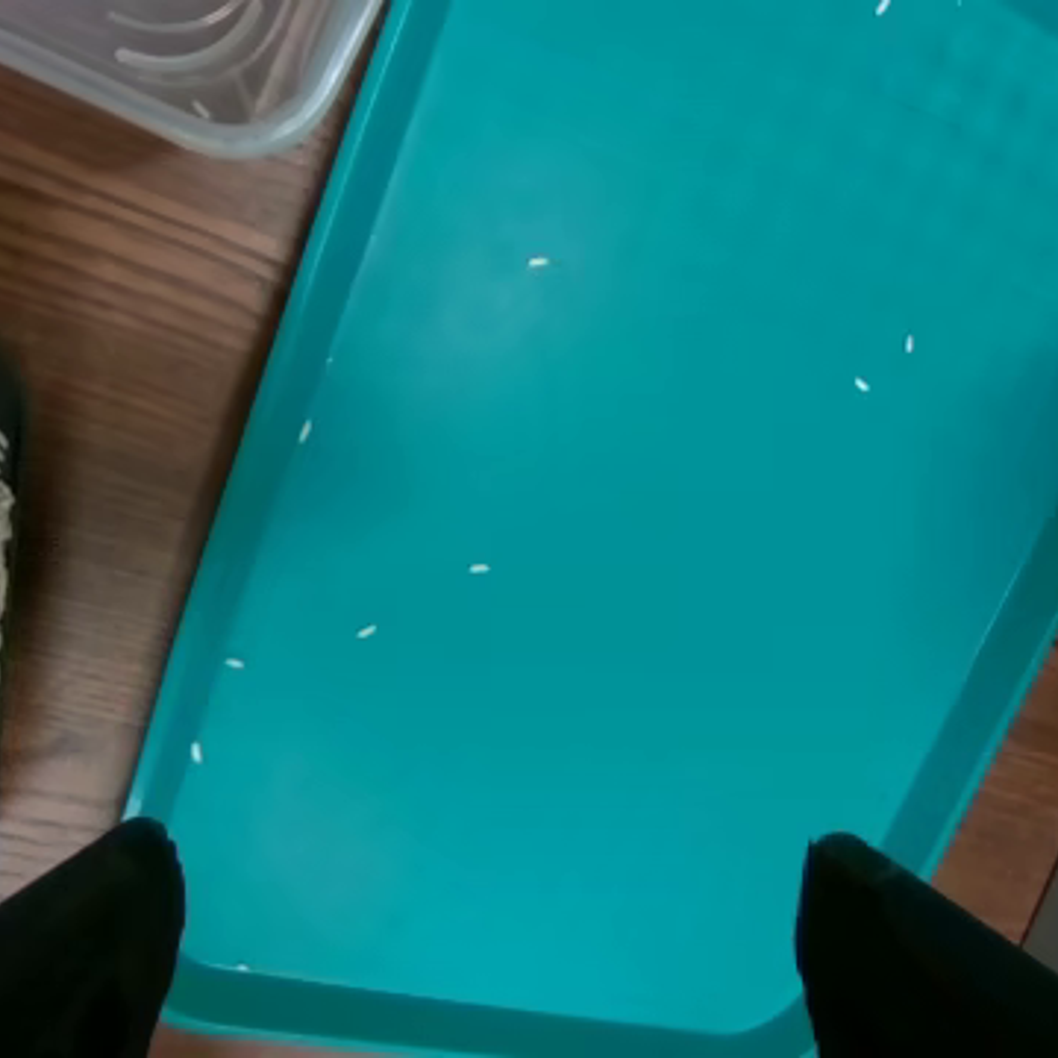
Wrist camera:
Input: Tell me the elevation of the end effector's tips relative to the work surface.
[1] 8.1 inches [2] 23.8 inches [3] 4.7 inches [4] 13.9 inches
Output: 1
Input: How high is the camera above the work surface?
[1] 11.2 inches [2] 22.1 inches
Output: 1
